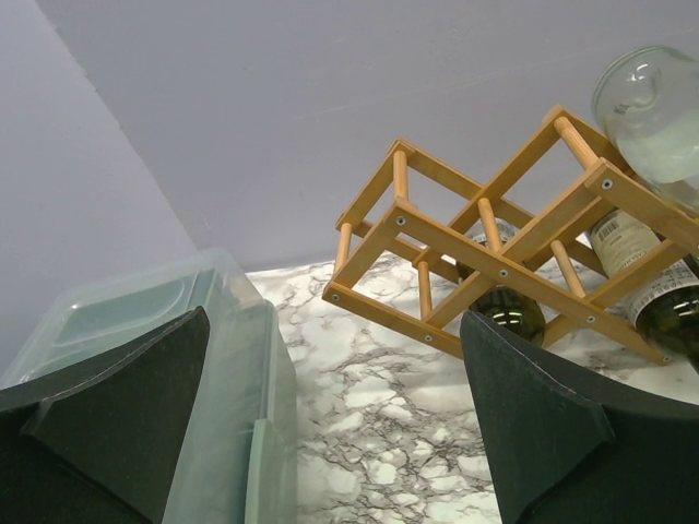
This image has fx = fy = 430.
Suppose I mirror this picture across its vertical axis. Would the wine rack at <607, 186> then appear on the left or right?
left
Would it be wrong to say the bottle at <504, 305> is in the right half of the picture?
no
